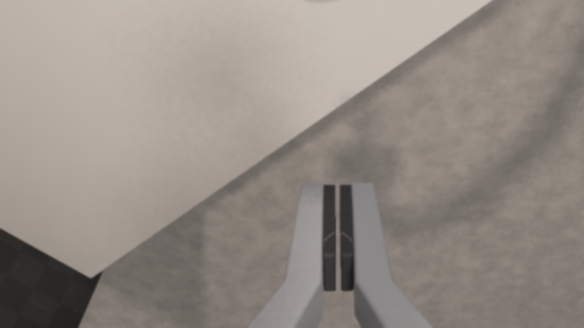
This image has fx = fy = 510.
<question>Does the spot at pixel column 319, row 5 appear on the right-hand side relative to the gripper? Yes or no?</question>
<answer>no</answer>
<question>Give me the side offset to the spot at pixel column 285, row 48, measured from the fingertips.</question>
<answer>left 45 millimetres</answer>
<question>How far is the spot at pixel column 319, row 5 from me, looking through this camera?</question>
<answer>roughly 457 millimetres</answer>
